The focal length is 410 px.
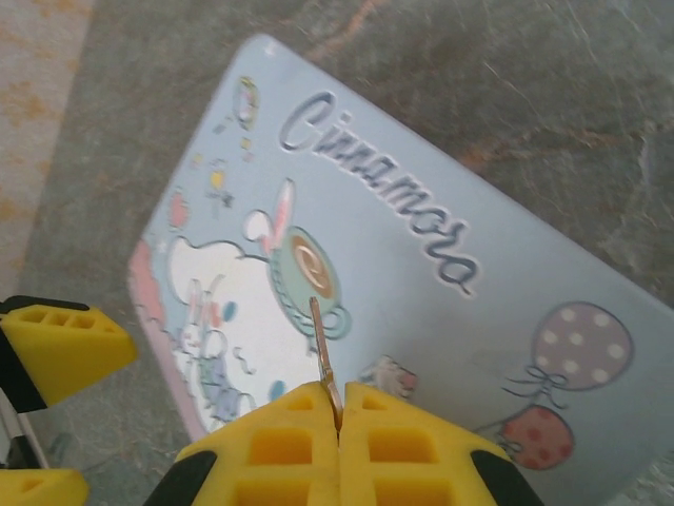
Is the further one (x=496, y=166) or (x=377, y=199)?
(x=496, y=166)

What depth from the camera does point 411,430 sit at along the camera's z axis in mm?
71

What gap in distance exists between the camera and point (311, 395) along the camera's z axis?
0.273ft

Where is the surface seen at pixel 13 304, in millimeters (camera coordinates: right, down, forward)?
(-173, 29, 215)

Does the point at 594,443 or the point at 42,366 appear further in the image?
the point at 42,366

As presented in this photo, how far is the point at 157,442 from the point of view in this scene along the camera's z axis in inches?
11.37

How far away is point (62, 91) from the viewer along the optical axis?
55.2cm

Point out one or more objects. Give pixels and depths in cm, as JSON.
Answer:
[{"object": "key", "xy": [323, 352], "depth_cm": 10.4}]

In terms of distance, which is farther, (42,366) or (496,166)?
(42,366)

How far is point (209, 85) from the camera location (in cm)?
31.2

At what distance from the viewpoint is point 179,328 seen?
0.159 metres

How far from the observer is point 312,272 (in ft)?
0.396

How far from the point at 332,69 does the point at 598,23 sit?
0.431 feet

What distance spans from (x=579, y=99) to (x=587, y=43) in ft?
0.071

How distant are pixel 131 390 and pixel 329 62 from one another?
0.282m

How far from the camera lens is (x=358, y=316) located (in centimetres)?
10.8

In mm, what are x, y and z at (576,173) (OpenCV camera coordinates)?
(86, -28, 150)
